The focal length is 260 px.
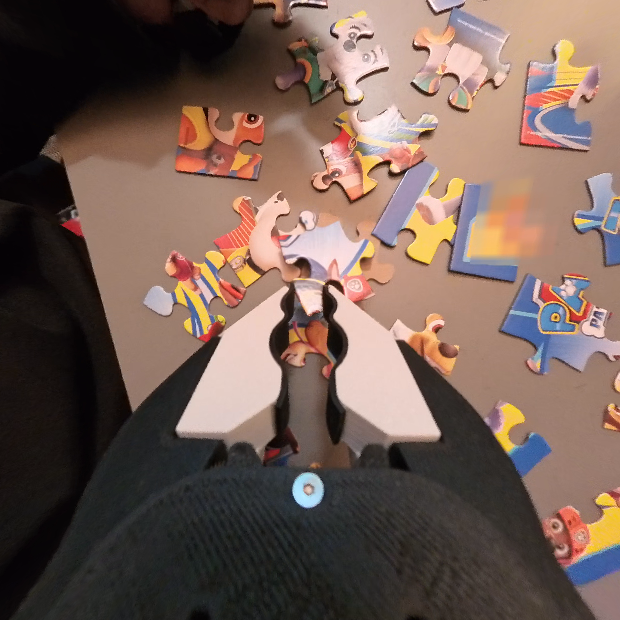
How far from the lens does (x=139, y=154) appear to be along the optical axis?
0.604 feet

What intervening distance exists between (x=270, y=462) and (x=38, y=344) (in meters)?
0.18

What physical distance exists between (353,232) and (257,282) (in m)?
0.07

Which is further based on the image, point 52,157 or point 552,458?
point 52,157

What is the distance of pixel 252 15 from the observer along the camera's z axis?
184 mm

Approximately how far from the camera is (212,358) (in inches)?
3.33

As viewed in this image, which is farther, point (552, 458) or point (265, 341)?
point (552, 458)

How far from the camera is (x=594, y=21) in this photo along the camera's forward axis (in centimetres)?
17.4

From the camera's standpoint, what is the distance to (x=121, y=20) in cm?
14.1

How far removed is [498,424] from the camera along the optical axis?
0.555 ft

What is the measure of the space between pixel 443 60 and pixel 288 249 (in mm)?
166

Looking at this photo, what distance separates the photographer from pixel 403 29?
0.18 m

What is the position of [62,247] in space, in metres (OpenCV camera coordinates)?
(-0.206, -0.052, 0.217)

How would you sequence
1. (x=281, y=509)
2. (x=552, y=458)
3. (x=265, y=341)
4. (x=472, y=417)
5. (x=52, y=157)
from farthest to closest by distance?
(x=52, y=157), (x=552, y=458), (x=265, y=341), (x=472, y=417), (x=281, y=509)

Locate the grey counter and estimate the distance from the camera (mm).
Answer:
[134,208], 184 mm

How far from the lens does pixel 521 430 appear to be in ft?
0.55

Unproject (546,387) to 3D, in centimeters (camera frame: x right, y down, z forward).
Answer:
(15.4, 5.0, 16.9)

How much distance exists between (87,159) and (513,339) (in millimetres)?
320
